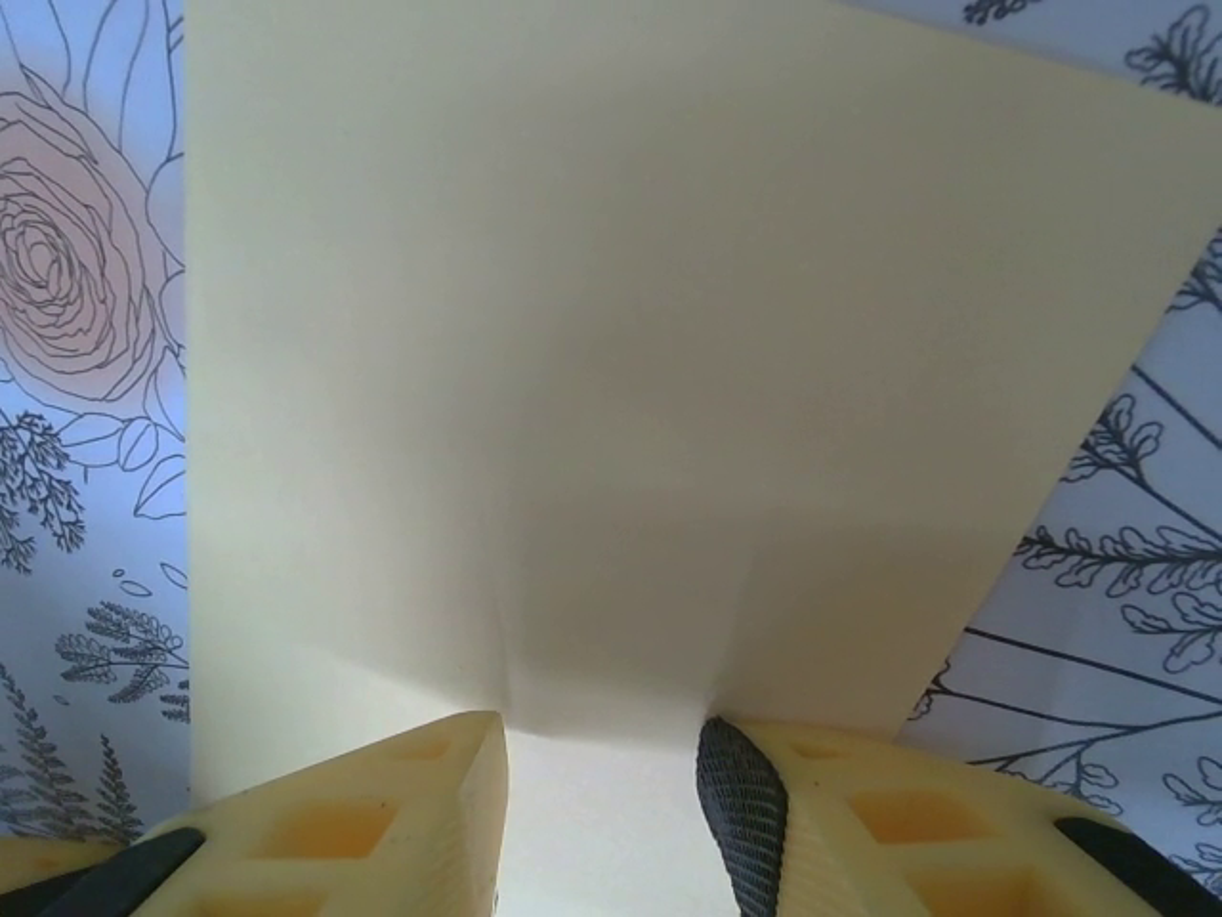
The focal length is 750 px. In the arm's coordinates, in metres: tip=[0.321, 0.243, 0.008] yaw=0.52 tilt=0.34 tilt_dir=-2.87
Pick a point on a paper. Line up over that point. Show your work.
Paper: at (655, 352)
Going straight down, the gripper lands at: (627, 738)
Error right in the picture ~ 0.003 m
Error up in the picture ~ 0.050 m
Picture right, in the arm's axes = (cos(yaw), sin(yaw)) = (cos(0.52), sin(0.52)) = (0.868, 0.497)
Picture up, in the arm's axes = (-sin(yaw), cos(yaw)) = (-0.497, 0.868)
Move = error right * picture right + error up * picture up = 0.003 * (0.868, 0.497) + 0.050 * (-0.497, 0.868) = (-0.022, 0.045) m
New position = tip + move = (0.321, 0.243) + (-0.022, 0.045) = (0.299, 0.288) m
Distance to move = sqrt((-0.022)**2 + 0.045**2) = 0.050 m
Lined up already (within 0.02 m)? 0.050 >= 0.02, so no
